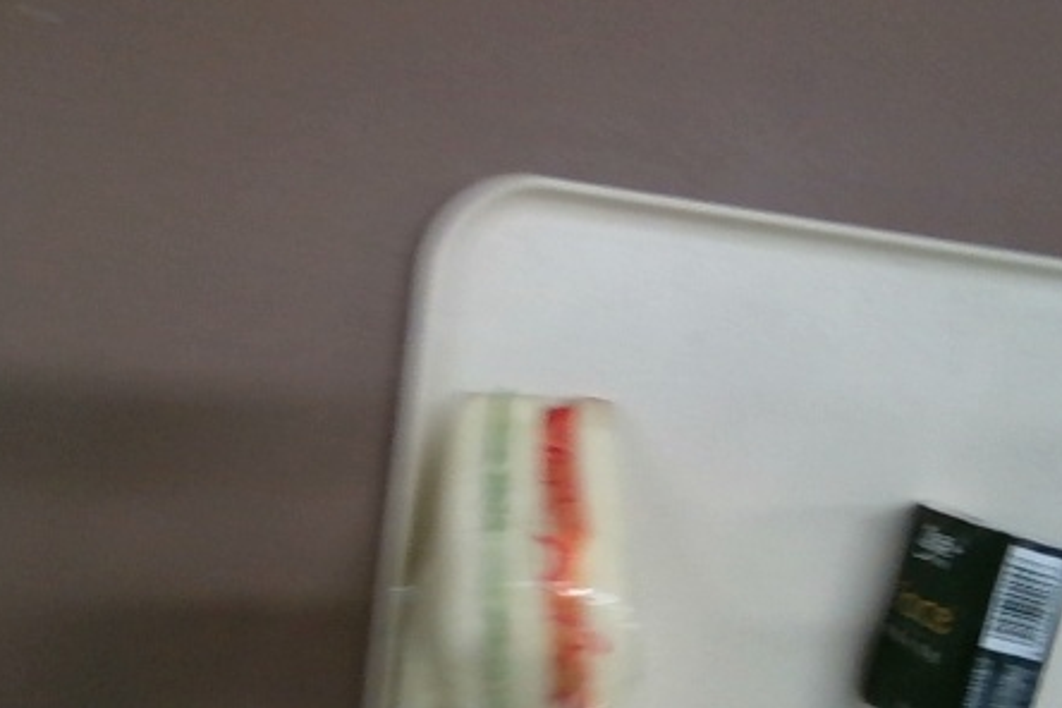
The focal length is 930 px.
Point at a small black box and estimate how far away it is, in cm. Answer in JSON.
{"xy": [969, 637], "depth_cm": 28.0}
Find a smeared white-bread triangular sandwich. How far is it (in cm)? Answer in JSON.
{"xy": [515, 666], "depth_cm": 23.7}
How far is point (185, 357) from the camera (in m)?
0.289
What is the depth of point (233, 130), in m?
0.287
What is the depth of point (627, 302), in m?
0.307
